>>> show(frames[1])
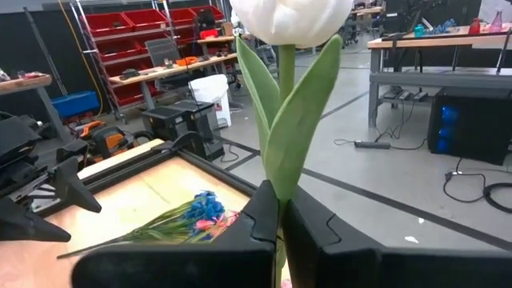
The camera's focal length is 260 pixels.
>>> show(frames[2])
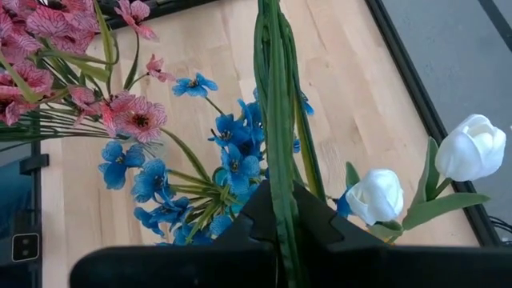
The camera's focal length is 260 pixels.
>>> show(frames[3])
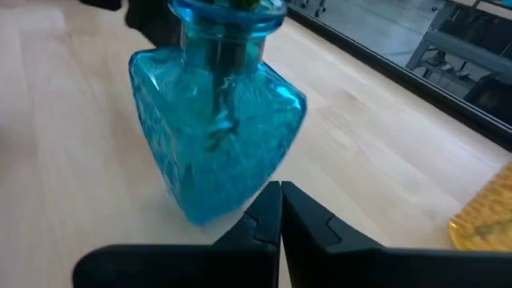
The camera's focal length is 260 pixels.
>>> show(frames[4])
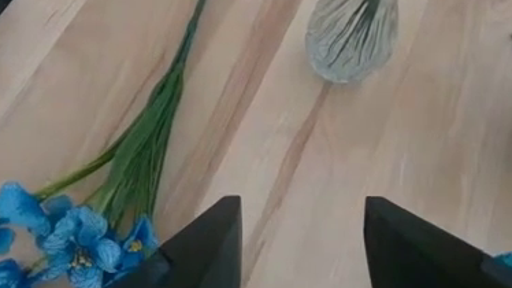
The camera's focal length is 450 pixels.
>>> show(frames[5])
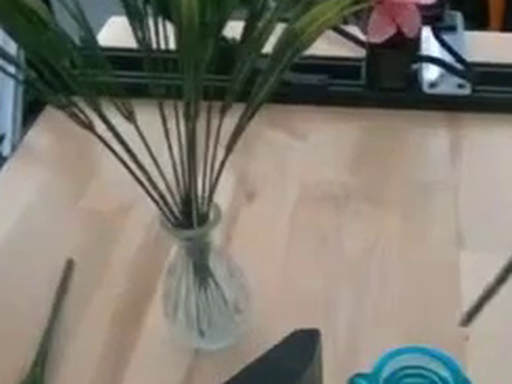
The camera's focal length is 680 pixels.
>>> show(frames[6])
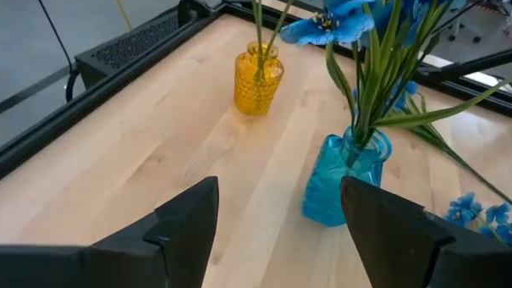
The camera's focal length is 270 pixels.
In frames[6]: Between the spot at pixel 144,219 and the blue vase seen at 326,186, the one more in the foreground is the spot at pixel 144,219.
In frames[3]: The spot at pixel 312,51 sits 43cm from the camera.
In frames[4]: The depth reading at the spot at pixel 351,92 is 32cm.
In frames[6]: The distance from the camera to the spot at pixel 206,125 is 41cm.
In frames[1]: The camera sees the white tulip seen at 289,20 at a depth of 8cm.
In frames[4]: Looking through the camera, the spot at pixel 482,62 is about 35cm away.
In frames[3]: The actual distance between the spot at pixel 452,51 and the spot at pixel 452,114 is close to 240cm.
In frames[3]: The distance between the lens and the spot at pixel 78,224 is 15cm.
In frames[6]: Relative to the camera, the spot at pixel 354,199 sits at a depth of 9cm.
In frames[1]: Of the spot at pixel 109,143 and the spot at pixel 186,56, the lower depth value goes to the spot at pixel 109,143.
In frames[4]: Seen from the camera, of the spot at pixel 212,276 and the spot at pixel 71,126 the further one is the spot at pixel 71,126.
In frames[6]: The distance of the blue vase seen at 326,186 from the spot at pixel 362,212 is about 20cm.
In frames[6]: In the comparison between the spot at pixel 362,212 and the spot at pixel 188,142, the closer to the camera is the spot at pixel 362,212.
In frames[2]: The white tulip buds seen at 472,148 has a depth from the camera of 15cm.
